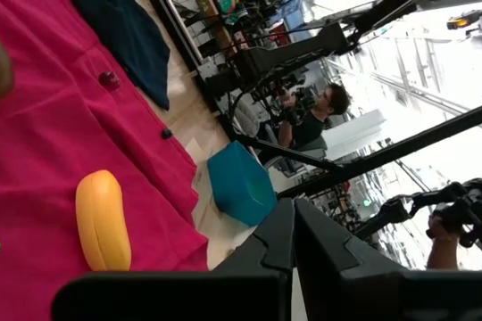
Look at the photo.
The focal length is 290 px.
Query: Measure the sideways offset of the red cloth at pixel (68,128) from the jaws. Use cm.
Result: 19.4 centimetres to the left.
Query: How far ahead, along the approach direction, is the red cloth at pixel (68,128) from the gripper fingers, in cm?
Result: Approximately 15.6 centimetres.
